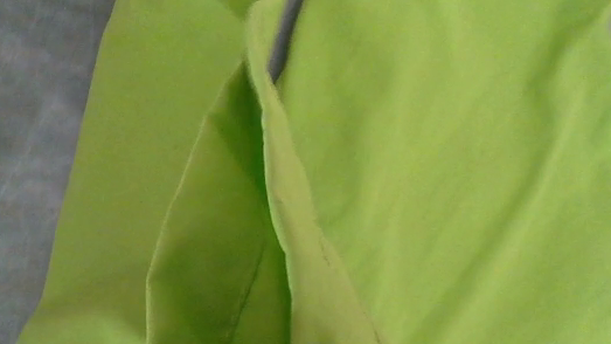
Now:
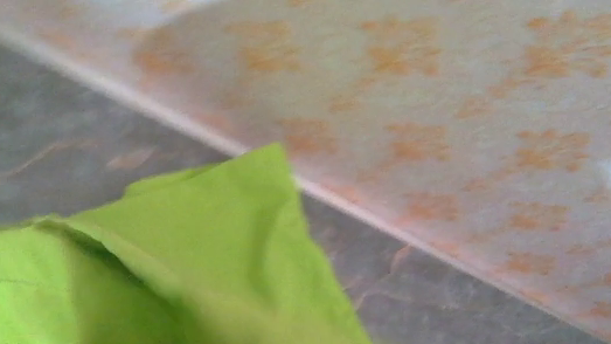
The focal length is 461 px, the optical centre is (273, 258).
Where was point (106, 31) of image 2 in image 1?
out of view
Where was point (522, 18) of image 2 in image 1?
out of view
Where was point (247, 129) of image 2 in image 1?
out of view
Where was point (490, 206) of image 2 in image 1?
out of view
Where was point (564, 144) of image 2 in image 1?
out of view
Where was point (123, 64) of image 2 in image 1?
out of view
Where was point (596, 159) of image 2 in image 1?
out of view
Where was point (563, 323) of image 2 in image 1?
out of view
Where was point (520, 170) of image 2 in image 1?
out of view
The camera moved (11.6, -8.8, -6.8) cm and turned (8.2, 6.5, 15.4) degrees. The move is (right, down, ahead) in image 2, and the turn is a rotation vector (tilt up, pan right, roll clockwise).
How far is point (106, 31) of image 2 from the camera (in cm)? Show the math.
Same point in image 1: out of view, so can't triangulate
Depth by eye ≈ 34.8 cm
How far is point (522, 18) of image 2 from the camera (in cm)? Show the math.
Same point in image 1: out of view, so can't triangulate
Depth by eye ≈ 25.4 cm
